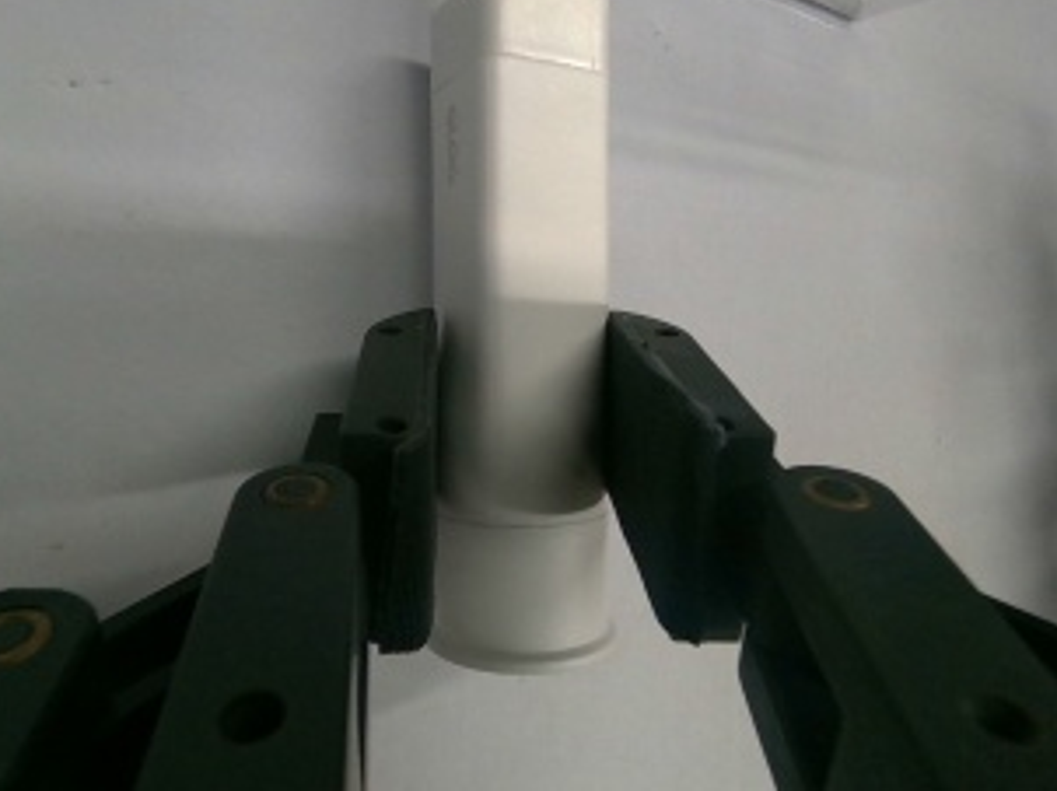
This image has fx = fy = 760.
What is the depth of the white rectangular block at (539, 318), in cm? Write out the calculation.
True size ≈ 2.3 cm
Opposite edges: (434, 318), (605, 319)
Size in the image = √((605 - 434)² + (319 - 318)²) = 171 px
Depth = focal length × true size / size in the image = 760 × 2.3 / 171 = 10.2 cm
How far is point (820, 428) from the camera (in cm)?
19.9
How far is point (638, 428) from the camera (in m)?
0.09
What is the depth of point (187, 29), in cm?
9.9
